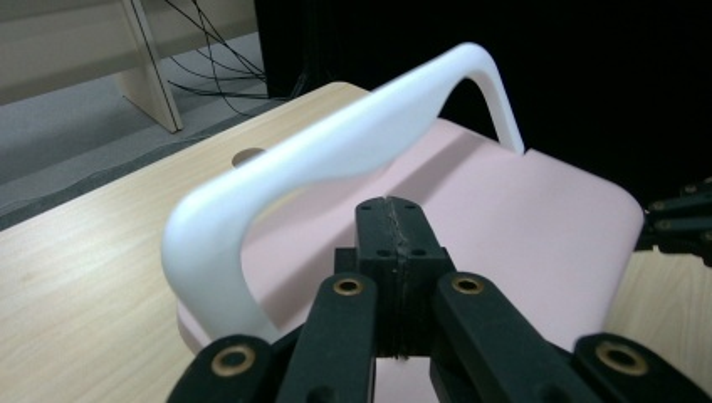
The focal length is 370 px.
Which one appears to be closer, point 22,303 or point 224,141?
point 22,303

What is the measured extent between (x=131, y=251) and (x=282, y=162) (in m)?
0.310

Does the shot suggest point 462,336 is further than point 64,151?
No

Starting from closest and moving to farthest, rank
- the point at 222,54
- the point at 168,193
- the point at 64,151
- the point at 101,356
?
the point at 101,356 → the point at 168,193 → the point at 64,151 → the point at 222,54

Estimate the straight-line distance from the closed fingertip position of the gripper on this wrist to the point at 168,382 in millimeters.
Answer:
246

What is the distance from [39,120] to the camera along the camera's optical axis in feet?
5.329

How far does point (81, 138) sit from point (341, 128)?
1842mm

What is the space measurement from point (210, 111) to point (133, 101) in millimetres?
392

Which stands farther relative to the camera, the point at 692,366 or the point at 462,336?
the point at 692,366

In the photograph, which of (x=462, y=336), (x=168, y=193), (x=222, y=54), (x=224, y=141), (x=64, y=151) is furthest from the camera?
(x=222, y=54)

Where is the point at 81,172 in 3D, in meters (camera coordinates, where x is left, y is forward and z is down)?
(1.048, 1.380, -0.114)

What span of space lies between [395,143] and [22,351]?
1.083ft

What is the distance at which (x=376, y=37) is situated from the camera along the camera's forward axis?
118.3cm

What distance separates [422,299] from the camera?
8.1 centimetres

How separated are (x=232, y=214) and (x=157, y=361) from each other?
0.785 ft

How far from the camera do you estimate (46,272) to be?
1.080 feet

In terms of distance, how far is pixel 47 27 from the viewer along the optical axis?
1.125 metres

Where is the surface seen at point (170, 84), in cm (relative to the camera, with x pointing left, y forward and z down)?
(94.4, 184.5, -59.7)

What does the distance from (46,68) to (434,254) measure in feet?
5.086

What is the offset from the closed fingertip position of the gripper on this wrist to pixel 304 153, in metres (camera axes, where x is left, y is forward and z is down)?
(0.027, 0.008, -0.024)

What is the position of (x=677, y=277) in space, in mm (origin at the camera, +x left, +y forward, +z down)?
(-307, 345, 73)

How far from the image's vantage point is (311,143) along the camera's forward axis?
12.4 cm

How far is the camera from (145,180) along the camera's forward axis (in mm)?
426

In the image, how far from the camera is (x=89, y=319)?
29.8 cm

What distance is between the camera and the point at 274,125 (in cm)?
52.5

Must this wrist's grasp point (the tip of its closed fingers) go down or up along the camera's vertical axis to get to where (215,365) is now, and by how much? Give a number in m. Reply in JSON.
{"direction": "down", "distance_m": 0.017}

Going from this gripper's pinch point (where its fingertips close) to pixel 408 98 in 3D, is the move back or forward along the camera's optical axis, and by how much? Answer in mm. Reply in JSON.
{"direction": "forward", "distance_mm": 42}
